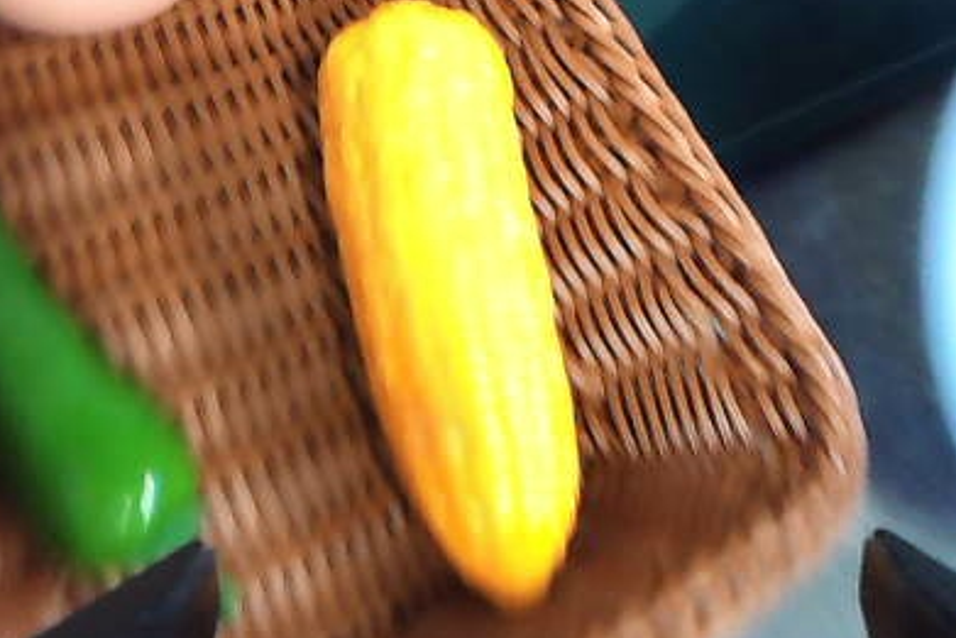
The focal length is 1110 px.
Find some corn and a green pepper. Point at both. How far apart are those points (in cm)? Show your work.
Corn: pixel (446, 328), depth: about 23.6 cm
Green pepper: pixel (1, 323), depth: about 21.3 cm
Difference across the image: about 8.3 cm
Depth difference = 23.6 - 21.3 = 2.3 cm
Distance = sqrt(difference across the image^2 + depth difference^2) = sqrt(8.3^2 + 2.3^2) = 8.6 cm
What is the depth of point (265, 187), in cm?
27.9
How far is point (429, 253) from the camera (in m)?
0.239
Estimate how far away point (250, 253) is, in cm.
26.9
